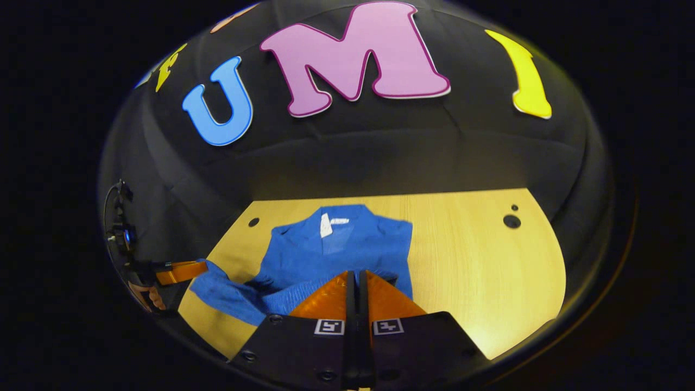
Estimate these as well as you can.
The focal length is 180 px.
Query: Figure out whether pixel column 244, row 182 or pixel column 471, row 102 is nearer the camera.
Result: pixel column 471, row 102
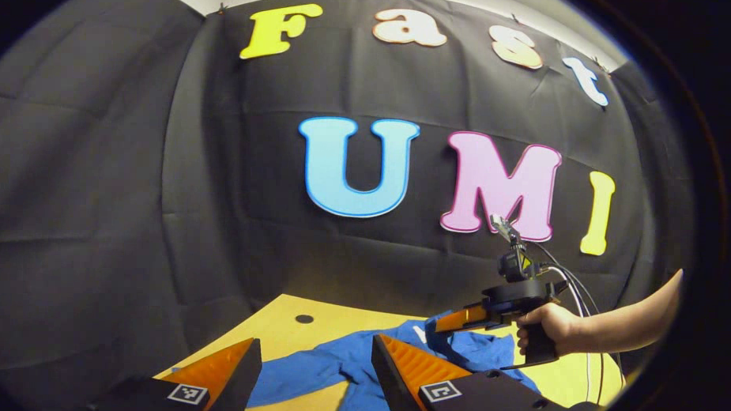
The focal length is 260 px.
Query: Figure out whether pixel column 131, row 246 or pixel column 178, row 174 is nearer the camera.
Result: pixel column 131, row 246
